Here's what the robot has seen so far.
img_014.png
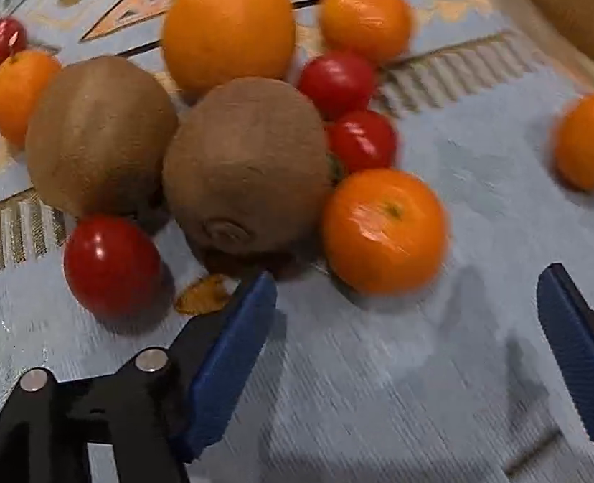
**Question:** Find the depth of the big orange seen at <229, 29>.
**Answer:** 14.7 centimetres

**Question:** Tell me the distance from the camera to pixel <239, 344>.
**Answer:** 9.8 centimetres

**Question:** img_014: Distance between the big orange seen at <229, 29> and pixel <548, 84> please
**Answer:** 16.1 centimetres

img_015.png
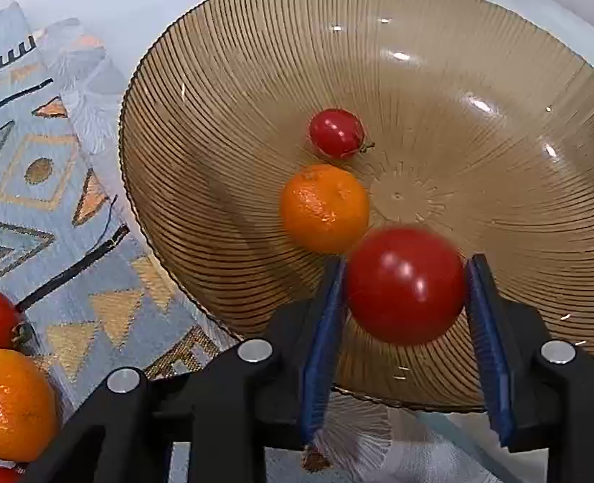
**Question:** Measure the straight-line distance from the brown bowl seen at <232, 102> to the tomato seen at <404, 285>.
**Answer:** 16.4 centimetres

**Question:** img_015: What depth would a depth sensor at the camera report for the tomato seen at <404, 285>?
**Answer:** 10.3 centimetres

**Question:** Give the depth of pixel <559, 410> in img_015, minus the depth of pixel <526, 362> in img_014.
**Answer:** -7.4 centimetres

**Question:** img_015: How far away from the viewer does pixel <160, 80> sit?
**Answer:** 18.5 centimetres

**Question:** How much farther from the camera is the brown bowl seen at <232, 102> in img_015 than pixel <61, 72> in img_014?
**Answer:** 9.7 centimetres

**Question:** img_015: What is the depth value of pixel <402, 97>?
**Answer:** 26.7 centimetres

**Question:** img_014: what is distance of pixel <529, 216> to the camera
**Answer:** 16.1 centimetres

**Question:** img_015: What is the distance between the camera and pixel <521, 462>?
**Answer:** 16.2 centimetres

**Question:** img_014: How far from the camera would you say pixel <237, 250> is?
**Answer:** 14.0 centimetres

